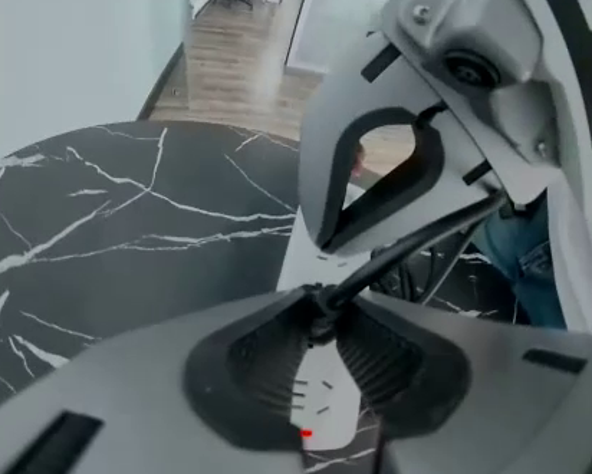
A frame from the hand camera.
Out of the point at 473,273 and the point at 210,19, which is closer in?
point at 473,273
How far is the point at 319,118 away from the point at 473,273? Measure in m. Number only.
0.243
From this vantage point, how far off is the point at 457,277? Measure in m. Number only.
0.197
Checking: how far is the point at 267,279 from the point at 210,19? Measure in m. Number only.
3.174
